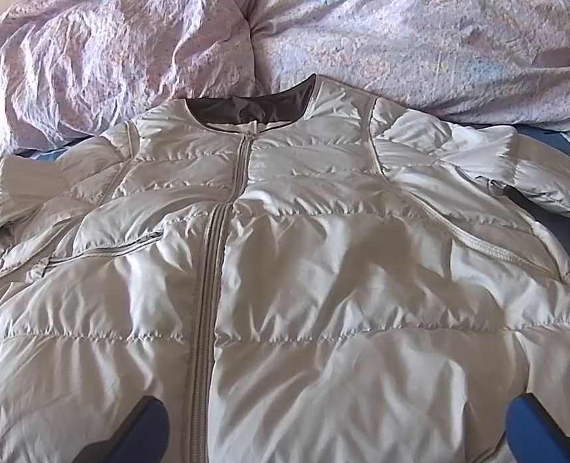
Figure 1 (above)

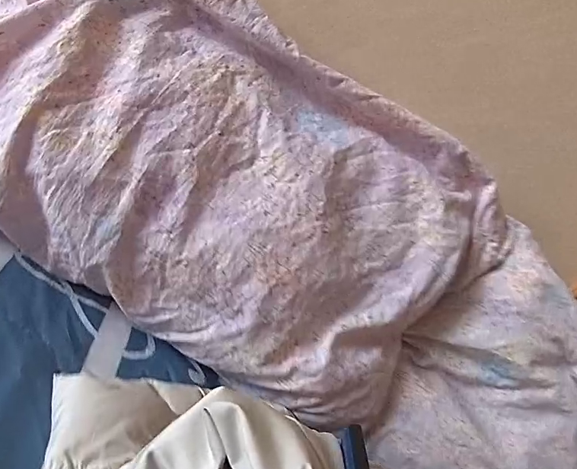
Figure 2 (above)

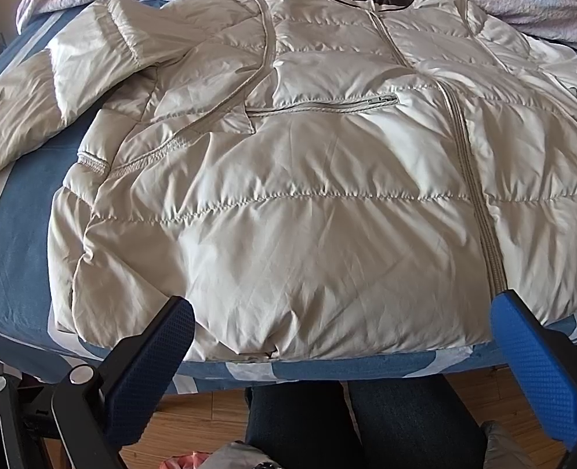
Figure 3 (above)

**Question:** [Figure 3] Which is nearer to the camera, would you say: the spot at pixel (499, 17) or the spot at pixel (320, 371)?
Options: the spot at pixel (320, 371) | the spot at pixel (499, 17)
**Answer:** the spot at pixel (320, 371)

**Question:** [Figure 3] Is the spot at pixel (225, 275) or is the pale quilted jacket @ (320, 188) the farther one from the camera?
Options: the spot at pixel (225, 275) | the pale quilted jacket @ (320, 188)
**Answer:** the pale quilted jacket @ (320, 188)

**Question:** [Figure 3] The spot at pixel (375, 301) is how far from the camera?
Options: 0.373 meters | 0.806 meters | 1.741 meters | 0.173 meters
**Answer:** 0.173 meters

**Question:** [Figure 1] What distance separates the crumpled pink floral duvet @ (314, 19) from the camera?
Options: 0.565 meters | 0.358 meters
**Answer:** 0.565 meters

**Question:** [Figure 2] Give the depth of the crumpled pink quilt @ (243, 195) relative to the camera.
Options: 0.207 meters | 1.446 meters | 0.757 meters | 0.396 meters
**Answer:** 0.396 meters

